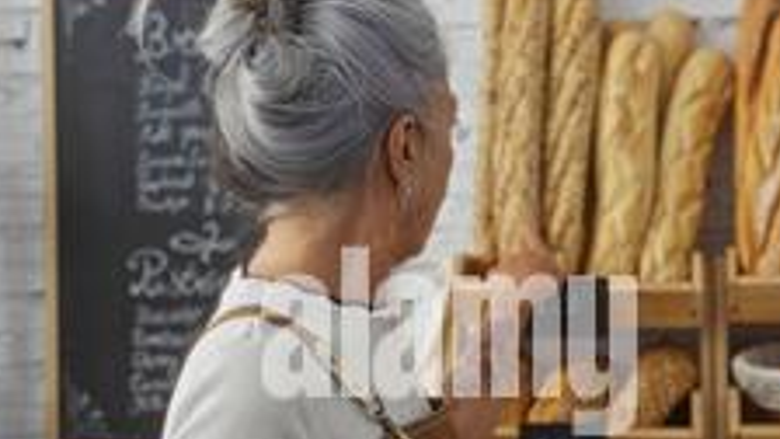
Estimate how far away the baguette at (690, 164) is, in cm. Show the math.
Endpoints: (711, 47), (657, 283)
Actual size ≈ 39.0 cm
Apparent size = √((711 - 657)² + (283 - 47)²) = 242 px
Focal length ≈ 1470 px
Depth = focal length × actual size / apparent size = 1470 × 39.0 / 242 = 236.9 cm
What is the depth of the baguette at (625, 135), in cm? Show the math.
Endpoints: (634, 25), (617, 274)
Actual size ≈ 40.1 cm
Apparent size = √((634 - 617)² + (274 - 25)²) = 250 px
Depth = focal length × actual size / apparent size = 1470 × 40.1 / 250 = 235.8 cm
